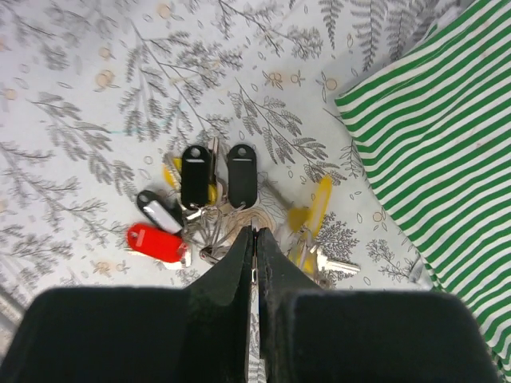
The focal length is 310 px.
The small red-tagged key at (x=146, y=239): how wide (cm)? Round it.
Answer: Width-wise, the small red-tagged key at (x=146, y=239) comes in at 2 centimetres.
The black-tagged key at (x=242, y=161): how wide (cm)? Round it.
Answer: Width-wise, the black-tagged key at (x=242, y=161) comes in at 2 centimetres.
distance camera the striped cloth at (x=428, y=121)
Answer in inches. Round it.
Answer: The range from the camera to the striped cloth at (x=428, y=121) is 8 inches.
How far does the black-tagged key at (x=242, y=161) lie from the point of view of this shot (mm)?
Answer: The depth of the black-tagged key at (x=242, y=161) is 232 millimetres.
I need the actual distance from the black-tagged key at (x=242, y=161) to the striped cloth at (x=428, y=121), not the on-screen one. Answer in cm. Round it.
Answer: distance from the black-tagged key at (x=242, y=161) to the striped cloth at (x=428, y=121) is roughly 13 centimetres
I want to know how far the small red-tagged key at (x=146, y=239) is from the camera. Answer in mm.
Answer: In this image, the depth of the small red-tagged key at (x=146, y=239) is roughly 239 millimetres.
